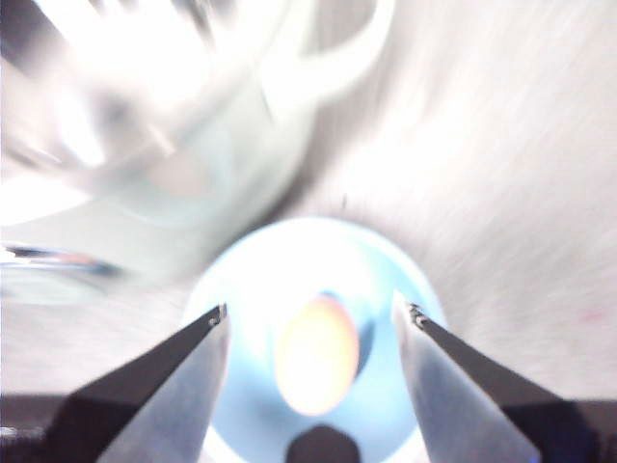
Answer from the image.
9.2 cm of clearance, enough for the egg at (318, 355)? Yes.
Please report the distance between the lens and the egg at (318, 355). 21.2 cm.
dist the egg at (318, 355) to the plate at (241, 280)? 5.4 cm.
